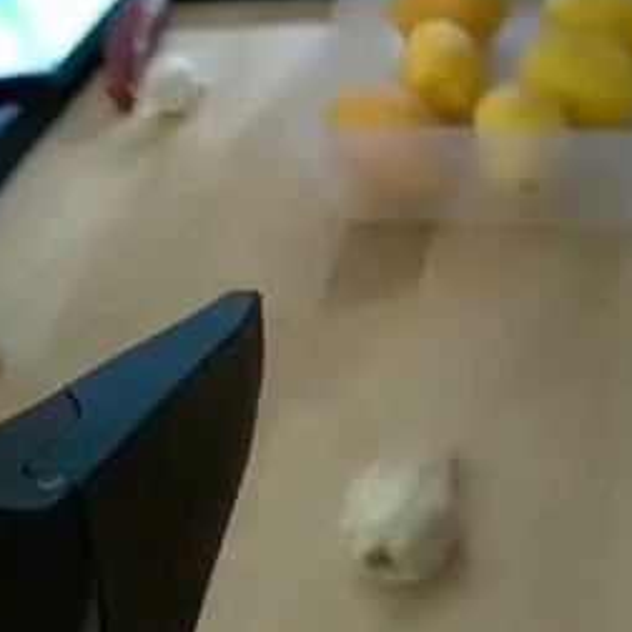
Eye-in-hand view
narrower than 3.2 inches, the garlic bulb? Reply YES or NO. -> YES
